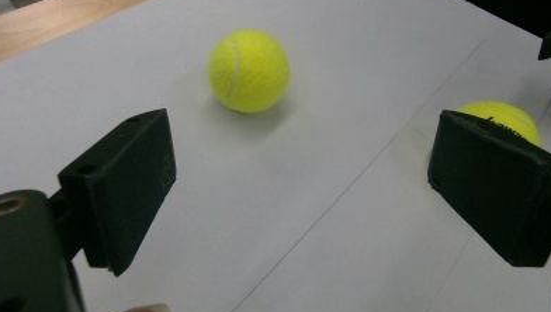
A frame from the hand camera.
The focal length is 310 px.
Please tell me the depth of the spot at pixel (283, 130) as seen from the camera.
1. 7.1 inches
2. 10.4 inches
2
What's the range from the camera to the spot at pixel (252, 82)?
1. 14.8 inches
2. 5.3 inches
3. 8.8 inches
3
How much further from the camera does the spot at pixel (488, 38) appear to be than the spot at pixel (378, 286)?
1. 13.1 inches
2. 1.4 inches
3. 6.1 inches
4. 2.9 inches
3
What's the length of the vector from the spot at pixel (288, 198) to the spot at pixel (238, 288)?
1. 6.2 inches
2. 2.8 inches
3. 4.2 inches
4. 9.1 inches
2
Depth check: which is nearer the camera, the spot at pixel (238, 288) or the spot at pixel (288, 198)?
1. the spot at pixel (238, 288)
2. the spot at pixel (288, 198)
1
